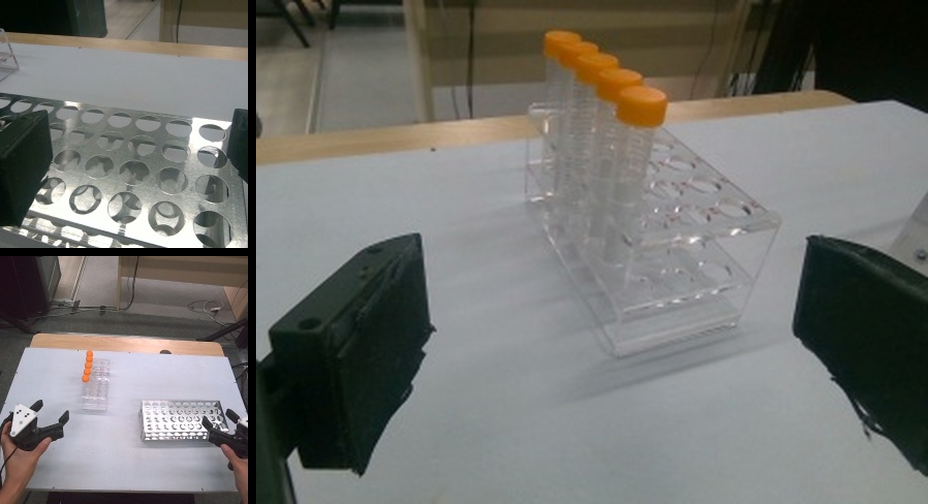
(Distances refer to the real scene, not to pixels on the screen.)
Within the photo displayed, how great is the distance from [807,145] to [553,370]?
1.274ft

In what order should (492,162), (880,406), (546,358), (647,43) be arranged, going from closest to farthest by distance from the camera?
1. (880,406)
2. (546,358)
3. (492,162)
4. (647,43)

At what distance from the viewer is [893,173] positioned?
0.448 meters

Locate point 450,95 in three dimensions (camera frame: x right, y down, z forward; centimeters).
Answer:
(-47.8, -52.6, 150.3)

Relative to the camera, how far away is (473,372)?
0.217 metres

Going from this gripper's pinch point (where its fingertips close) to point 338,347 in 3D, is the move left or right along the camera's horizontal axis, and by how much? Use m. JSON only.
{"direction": "left", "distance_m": 0.039}

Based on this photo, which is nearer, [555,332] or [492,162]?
[555,332]

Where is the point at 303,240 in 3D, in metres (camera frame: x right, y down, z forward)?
(-0.184, -0.007, 0.278)

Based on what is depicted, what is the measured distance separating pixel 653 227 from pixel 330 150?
0.350m

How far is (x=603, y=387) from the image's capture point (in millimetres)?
220

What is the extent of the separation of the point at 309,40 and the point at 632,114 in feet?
11.594

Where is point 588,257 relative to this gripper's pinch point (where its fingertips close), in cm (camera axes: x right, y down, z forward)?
(-0.5, 0.1, 12.9)

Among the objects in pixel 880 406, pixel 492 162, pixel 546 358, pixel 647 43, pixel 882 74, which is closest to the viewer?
pixel 880 406

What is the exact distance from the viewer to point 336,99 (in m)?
2.138

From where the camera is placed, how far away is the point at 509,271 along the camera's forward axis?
27.8 centimetres

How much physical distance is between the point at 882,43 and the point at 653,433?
4.632ft

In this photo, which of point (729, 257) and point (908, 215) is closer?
point (729, 257)

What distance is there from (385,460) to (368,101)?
2371 mm

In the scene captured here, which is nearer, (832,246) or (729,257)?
(832,246)

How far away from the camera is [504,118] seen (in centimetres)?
50.8

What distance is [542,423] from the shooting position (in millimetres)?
200

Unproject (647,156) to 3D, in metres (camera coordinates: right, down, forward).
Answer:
(0.024, -0.043, 0.206)

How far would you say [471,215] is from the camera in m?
0.320

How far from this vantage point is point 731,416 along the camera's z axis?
0.216 m

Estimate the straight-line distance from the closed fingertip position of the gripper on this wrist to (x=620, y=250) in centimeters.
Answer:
9.4

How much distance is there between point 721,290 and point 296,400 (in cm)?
20.7

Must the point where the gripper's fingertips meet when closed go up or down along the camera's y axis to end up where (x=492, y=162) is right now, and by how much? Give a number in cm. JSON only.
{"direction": "up", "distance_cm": 7.8}
